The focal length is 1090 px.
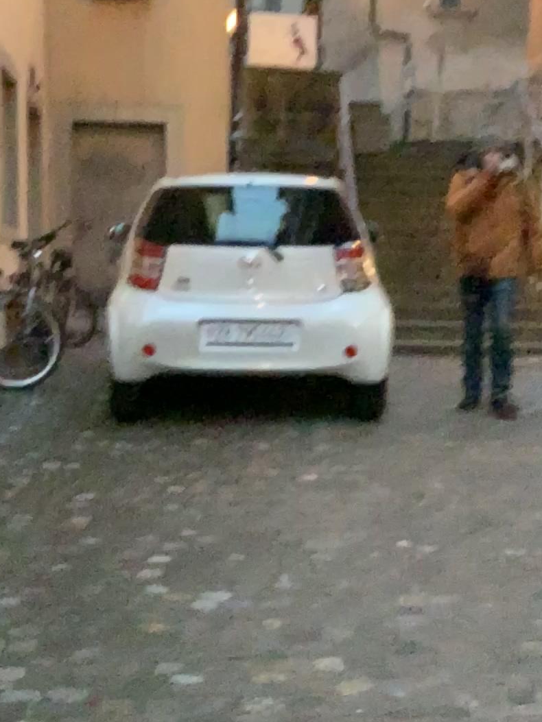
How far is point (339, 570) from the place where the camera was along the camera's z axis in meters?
3.79

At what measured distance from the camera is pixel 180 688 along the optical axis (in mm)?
2848

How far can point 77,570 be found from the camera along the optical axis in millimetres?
3786

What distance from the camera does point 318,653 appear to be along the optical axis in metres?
3.08

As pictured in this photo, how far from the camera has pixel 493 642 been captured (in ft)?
10.3

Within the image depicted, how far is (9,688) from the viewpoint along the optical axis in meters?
2.83

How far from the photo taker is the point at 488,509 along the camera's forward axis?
4562mm

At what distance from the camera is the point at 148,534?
4192mm
